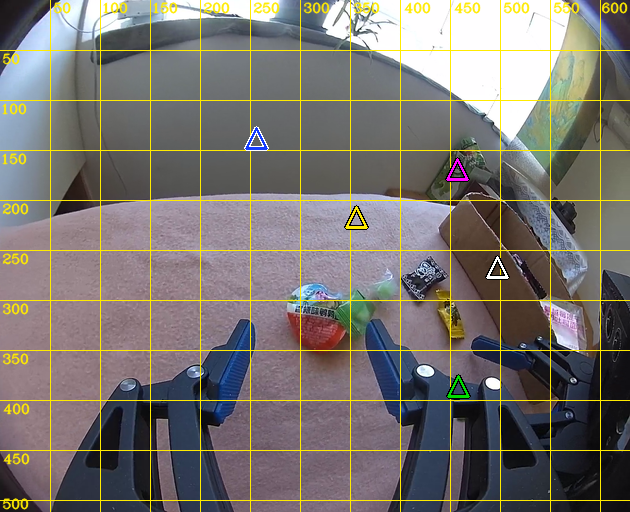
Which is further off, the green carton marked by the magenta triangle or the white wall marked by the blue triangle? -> The green carton
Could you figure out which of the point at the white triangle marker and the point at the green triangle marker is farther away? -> The point at the white triangle marker
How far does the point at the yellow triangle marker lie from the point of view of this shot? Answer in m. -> 0.242m
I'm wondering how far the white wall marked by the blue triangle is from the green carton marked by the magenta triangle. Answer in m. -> 0.733m
